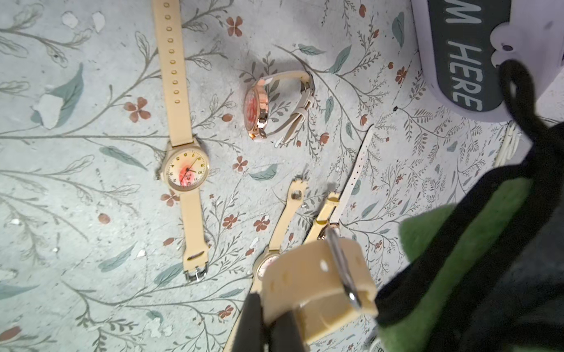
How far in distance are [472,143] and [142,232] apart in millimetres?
518

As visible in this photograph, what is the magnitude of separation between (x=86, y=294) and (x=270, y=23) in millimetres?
210

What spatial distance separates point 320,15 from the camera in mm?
196

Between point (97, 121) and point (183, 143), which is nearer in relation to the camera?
point (97, 121)

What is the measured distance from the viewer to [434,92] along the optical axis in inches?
11.93

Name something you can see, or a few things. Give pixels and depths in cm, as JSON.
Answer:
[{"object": "purple box", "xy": [465, 26], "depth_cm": 21.7}, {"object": "counter", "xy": [26, 205], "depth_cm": 14.4}]

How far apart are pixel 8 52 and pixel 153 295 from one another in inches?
6.92

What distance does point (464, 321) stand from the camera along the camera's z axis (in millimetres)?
106

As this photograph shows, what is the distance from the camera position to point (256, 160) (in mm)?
221

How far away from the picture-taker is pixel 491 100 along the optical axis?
0.844 feet

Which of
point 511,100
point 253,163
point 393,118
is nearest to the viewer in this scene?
point 511,100

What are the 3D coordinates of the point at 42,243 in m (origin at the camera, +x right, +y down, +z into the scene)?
(-0.138, 0.036, 0.157)

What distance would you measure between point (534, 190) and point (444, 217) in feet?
0.130

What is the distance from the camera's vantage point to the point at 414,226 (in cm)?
16.1

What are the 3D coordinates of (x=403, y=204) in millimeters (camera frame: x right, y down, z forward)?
(178, 38, 420)

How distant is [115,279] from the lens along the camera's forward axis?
0.195m

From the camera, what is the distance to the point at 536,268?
10.6 centimetres

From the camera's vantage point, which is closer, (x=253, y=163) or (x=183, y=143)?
(x=183, y=143)
